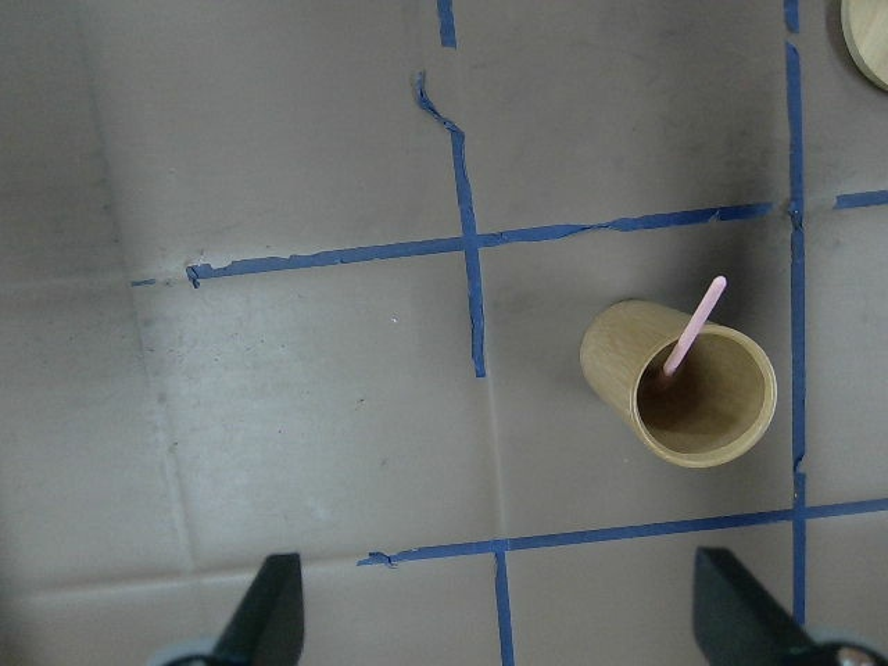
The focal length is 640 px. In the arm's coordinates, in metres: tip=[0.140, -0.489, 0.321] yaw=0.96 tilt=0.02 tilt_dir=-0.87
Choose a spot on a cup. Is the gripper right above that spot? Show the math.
Cup: at (701, 419)
Where the gripper would land: (466, 362)
Gap right in the image ≈ 0.148 m
Gap up in the image ≈ -0.028 m
Image right, in the arm's axes = (cos(yaw), sin(yaw)) = (cos(0.96), sin(0.96)) = (0.574, 0.819)
Image up, in the arm's axes = (-sin(yaw), cos(yaw)) = (-0.819, 0.574)
Move = gap right * image right + gap up * image up = 0.148 * (0.574, 0.819) + (-0.028) * (-0.819, 0.574) = (0.108, 0.105) m
New position = tip + move = (0.140, -0.489) + (0.108, 0.105) = (0.248, -0.384) m
Distance to move = sqrt(0.108^2 + 0.105^2) = 0.151 m
Lined up (within 0.02 m)? 0.151 >= 0.02, so no
